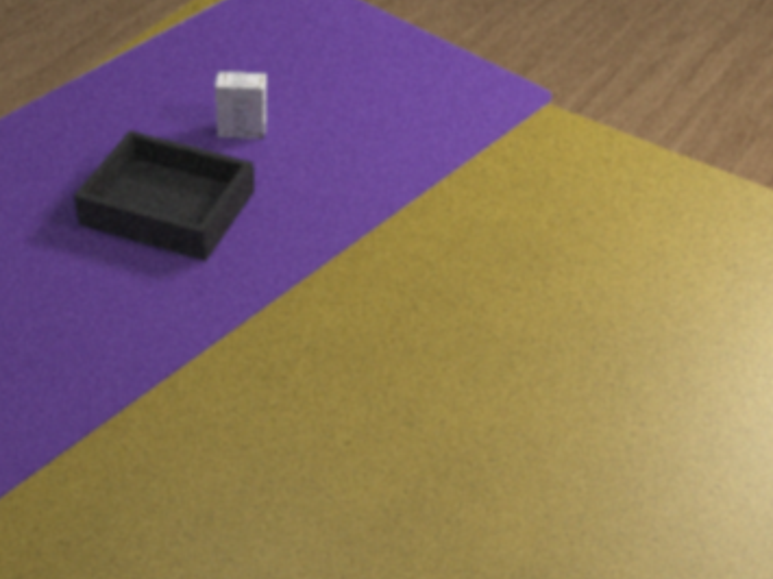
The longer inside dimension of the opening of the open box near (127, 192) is 9.7 centimetres.
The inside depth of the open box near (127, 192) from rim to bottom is 2.3 centimetres.
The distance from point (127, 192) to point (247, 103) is 12.6 centimetres.
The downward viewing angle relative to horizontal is 43 degrees.
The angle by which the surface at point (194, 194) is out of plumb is 90 degrees.
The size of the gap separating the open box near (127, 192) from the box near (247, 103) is 5.4 centimetres.
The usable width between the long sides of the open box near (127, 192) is 7.8 centimetres.
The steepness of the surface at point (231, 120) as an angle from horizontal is 90 degrees.
